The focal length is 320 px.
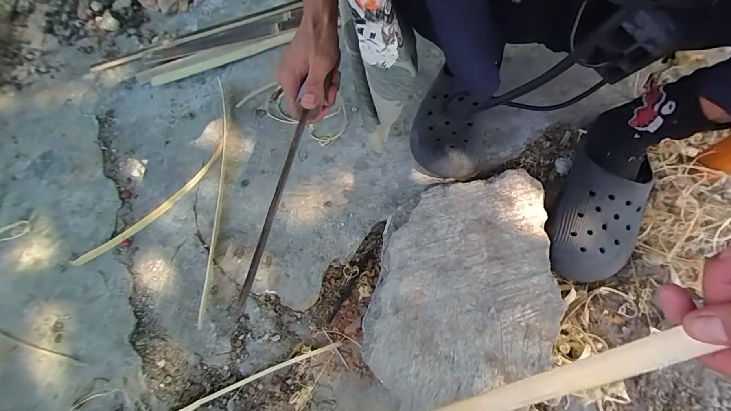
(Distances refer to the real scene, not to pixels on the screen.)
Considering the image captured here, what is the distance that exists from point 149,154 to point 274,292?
40.9 cm

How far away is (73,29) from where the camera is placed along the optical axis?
79.2cm

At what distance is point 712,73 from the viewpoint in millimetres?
354

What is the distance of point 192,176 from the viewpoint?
60.3cm

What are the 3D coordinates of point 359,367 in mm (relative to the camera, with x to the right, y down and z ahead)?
(-8, 232, 464)

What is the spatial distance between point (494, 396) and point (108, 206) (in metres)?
0.709

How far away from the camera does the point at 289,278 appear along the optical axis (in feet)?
1.683

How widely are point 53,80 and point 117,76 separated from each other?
0.190 meters

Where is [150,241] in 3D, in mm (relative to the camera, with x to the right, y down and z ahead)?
(-384, 64, 578)

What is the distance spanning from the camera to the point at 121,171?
2.137 ft

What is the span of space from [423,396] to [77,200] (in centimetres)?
72.3

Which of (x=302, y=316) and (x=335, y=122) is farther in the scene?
(x=335, y=122)

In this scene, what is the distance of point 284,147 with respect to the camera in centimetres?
61.6

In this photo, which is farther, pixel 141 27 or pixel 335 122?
pixel 141 27

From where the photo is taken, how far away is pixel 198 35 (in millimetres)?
770

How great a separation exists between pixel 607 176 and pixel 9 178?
1.127m

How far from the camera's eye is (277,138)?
2.018ft

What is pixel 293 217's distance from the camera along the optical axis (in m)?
0.556

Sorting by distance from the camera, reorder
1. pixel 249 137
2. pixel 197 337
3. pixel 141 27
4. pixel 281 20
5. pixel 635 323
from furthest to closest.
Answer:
pixel 141 27
pixel 281 20
pixel 249 137
pixel 197 337
pixel 635 323

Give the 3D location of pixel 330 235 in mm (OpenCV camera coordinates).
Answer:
(-58, 49, 534)

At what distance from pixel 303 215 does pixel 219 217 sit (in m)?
0.151

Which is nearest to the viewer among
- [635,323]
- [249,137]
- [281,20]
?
[635,323]

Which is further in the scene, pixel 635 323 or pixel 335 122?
pixel 335 122
